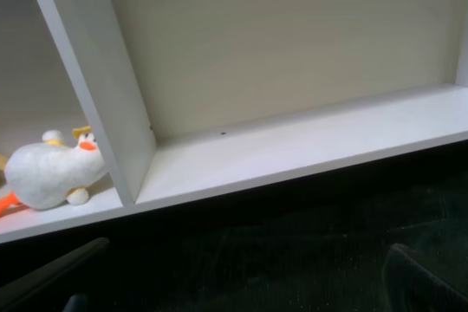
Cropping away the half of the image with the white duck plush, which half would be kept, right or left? right
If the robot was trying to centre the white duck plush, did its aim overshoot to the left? no
